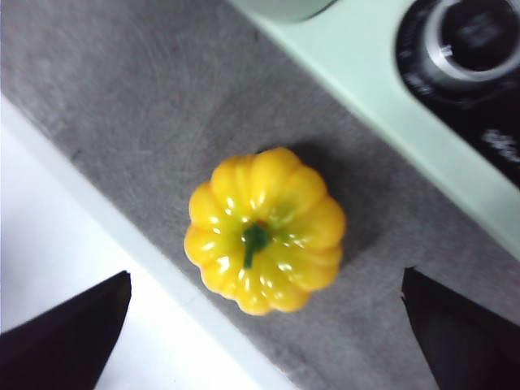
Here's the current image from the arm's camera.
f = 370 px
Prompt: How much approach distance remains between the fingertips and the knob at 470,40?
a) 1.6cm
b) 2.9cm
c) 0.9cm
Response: b

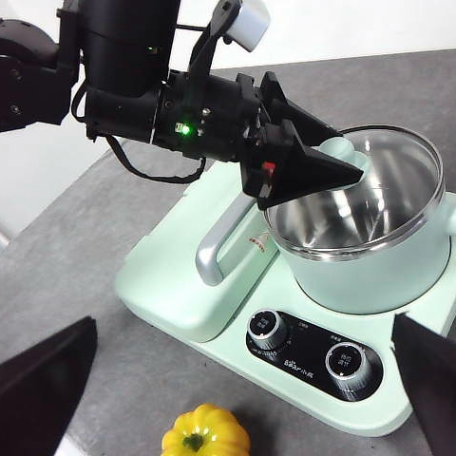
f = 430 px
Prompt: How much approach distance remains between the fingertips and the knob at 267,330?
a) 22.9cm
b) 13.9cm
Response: a

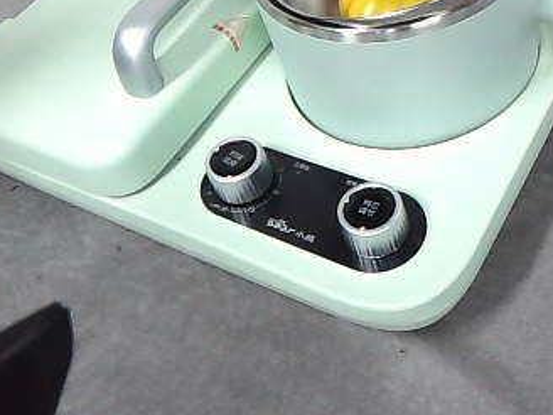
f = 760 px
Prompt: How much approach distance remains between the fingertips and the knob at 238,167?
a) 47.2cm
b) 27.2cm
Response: b

